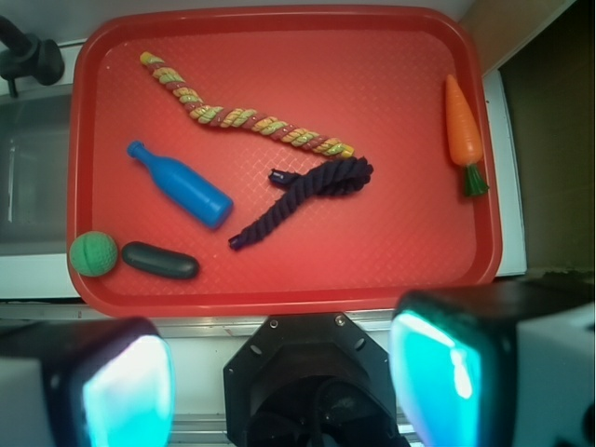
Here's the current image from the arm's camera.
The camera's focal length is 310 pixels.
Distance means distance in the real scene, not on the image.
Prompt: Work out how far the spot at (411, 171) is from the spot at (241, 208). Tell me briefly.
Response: Close to 172 mm.

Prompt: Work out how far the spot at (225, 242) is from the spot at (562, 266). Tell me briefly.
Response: Close to 319 mm.

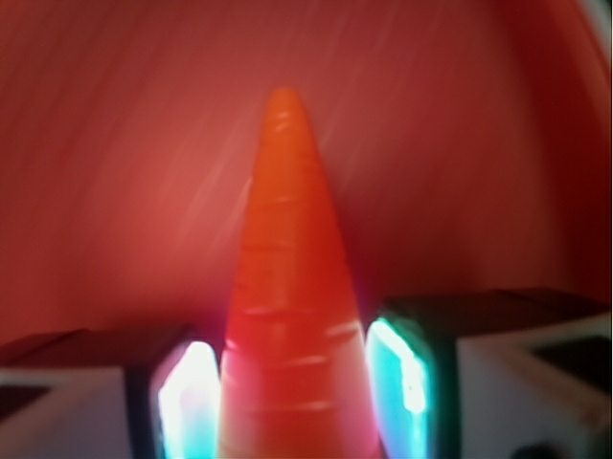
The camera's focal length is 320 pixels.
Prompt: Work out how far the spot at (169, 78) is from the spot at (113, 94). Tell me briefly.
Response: Close to 17 mm.

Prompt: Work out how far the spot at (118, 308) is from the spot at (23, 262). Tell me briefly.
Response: Close to 33 mm.

